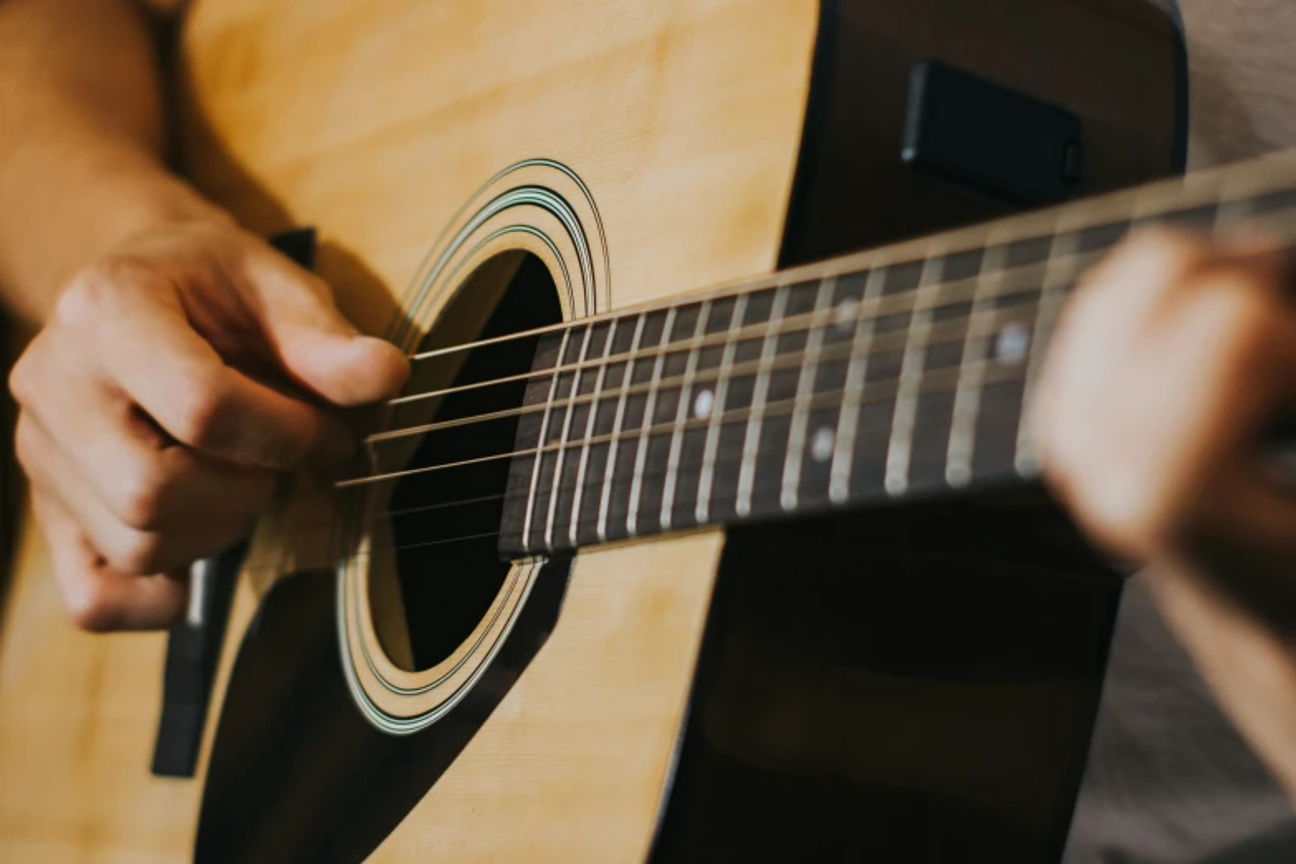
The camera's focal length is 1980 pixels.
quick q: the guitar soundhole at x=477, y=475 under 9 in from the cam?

no

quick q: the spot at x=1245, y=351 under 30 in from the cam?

yes

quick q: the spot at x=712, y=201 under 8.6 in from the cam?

no

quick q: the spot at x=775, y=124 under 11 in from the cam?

no

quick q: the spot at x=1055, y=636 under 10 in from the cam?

no

